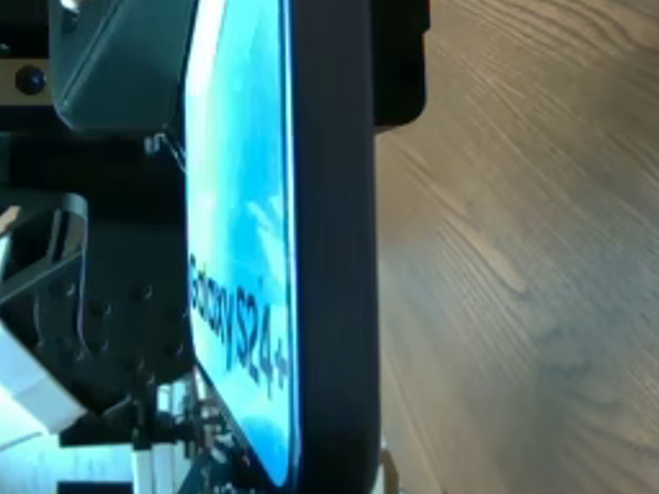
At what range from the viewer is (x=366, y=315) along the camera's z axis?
0.229 feet

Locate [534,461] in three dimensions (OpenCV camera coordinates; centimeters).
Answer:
(10.9, 11.4, 46.1)

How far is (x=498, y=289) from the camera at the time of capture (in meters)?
0.497

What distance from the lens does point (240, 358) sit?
9.0cm

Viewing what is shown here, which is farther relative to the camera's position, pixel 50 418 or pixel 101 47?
pixel 50 418

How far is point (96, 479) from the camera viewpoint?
2841 mm

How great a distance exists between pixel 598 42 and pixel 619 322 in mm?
127

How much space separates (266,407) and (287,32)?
3.6 cm

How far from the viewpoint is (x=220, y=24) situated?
0.091 metres

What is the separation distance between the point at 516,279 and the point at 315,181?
42.1 cm

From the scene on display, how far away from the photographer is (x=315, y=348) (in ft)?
0.228

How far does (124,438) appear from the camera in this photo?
8.529 feet

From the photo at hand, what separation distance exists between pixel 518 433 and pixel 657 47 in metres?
0.231

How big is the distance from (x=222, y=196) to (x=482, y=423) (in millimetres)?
458

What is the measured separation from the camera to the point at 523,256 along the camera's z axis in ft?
1.528

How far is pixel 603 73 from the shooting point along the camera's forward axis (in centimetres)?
38.0

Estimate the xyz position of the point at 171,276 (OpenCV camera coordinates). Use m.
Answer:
(-0.049, 0.009, 0.260)

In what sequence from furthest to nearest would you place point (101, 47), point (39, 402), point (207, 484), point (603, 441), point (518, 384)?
point (518, 384) → point (603, 441) → point (39, 402) → point (101, 47) → point (207, 484)

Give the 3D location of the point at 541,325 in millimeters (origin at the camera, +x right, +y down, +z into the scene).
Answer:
(111, 40, 449)

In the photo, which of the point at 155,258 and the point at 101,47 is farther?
the point at 155,258

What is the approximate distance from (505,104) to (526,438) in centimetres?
18.6

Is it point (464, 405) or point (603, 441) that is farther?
point (464, 405)

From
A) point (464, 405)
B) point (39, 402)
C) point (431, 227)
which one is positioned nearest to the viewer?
point (39, 402)
